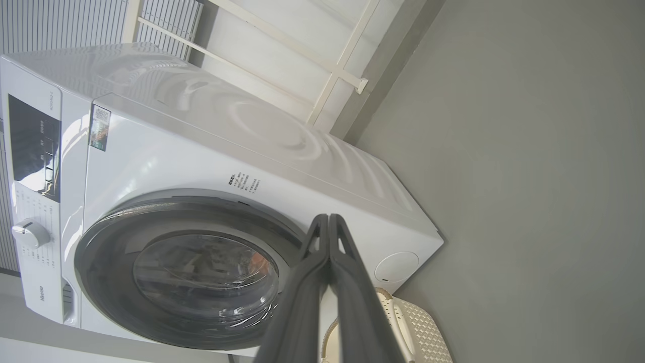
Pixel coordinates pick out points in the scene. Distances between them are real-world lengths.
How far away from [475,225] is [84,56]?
82.0 centimetres

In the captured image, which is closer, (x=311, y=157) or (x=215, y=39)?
(x=311, y=157)

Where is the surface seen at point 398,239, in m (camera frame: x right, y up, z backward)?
(0.171, -0.083, -0.535)

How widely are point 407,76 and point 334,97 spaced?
0.40m

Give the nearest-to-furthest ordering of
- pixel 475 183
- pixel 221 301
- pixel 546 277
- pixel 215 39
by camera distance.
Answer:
1. pixel 546 277
2. pixel 475 183
3. pixel 221 301
4. pixel 215 39

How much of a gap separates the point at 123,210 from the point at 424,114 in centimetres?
86.2

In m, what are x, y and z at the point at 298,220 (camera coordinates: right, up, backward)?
(-0.041, -0.037, -0.472)

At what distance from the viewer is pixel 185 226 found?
43.4 centimetres

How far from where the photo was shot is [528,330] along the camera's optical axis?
0.38 m

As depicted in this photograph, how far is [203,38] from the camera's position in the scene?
1.15 m

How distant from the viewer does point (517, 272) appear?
42.5cm

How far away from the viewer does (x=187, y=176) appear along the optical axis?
15.71 inches

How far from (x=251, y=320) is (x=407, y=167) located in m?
0.65

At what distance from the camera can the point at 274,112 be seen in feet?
2.34

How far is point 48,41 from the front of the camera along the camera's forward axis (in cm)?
105.5

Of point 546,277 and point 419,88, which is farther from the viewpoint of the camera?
point 419,88

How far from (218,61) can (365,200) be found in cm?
112.5

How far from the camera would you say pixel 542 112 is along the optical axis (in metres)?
0.48

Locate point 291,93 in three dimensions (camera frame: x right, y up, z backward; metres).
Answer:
(-0.151, 0.568, -1.299)

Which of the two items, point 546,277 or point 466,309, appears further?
point 466,309

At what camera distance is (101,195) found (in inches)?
15.74

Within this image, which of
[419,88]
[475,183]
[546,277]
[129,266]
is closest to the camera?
[546,277]

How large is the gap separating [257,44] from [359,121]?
2.010 feet
